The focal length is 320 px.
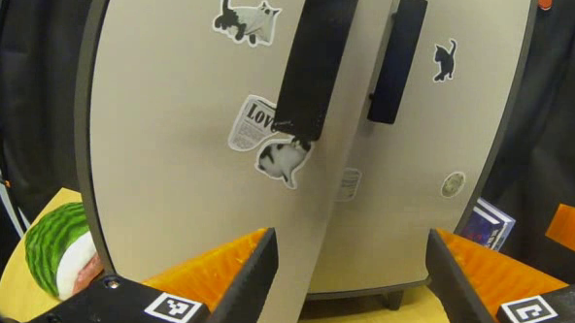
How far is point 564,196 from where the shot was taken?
0.70 metres

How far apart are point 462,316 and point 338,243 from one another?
1.002 feet

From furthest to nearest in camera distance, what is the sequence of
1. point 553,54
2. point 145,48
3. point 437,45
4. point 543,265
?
point 543,265 > point 553,54 > point 437,45 > point 145,48

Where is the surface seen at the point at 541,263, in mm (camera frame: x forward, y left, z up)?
(682, -733, -422)

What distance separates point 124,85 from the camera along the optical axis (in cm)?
20.9

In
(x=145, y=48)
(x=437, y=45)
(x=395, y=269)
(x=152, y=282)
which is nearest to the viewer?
(x=152, y=282)

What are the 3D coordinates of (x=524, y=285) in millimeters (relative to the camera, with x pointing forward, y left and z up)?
(81, -79, -58)

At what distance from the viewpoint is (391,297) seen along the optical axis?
535mm

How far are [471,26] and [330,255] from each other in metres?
0.36

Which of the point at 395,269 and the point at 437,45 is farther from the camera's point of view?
the point at 395,269

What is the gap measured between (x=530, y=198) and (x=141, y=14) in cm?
108.3

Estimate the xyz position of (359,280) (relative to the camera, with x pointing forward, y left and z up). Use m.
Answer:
(0.432, -0.097, -0.210)

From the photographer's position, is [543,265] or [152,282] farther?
[543,265]

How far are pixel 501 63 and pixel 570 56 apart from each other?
0.65m

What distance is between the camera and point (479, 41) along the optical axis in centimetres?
27.3

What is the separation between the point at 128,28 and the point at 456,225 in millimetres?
488

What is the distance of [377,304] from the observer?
563mm

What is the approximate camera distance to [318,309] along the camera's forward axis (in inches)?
21.59

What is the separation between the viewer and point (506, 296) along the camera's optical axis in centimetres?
7.9

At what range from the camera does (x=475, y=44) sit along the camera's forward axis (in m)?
0.27

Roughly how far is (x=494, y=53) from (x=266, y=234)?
1.094 feet

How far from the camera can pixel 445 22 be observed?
258 mm

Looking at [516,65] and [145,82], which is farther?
[516,65]
